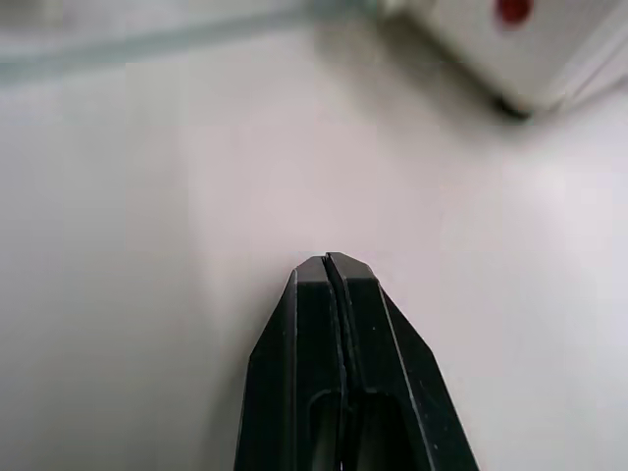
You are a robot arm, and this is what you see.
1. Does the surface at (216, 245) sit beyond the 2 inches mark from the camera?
yes
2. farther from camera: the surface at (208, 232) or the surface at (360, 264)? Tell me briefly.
The more distant is the surface at (208, 232).
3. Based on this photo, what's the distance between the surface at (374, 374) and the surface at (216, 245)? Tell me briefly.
Just about 2.4 inches.
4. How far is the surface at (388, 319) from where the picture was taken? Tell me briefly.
Its depth is about 2.7 inches.
